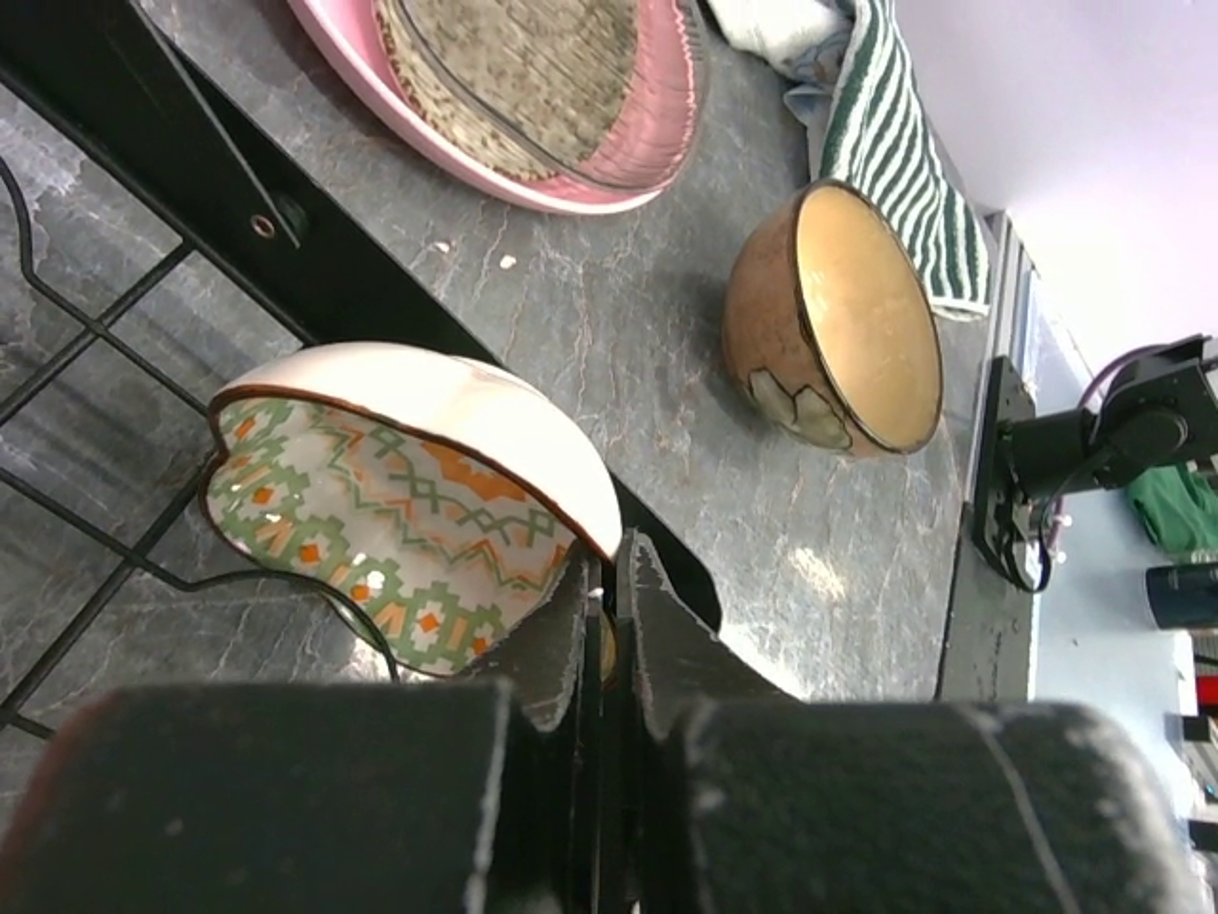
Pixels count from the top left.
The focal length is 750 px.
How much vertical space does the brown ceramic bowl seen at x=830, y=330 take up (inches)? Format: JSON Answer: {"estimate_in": 2.6}
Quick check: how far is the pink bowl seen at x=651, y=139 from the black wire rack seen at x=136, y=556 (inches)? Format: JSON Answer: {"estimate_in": 10.1}
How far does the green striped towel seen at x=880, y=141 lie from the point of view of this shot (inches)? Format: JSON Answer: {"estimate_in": 18.0}
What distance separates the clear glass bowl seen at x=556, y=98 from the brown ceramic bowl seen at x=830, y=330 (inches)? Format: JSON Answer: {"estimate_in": 7.1}
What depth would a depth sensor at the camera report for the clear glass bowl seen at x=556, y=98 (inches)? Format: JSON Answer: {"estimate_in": 11.7}
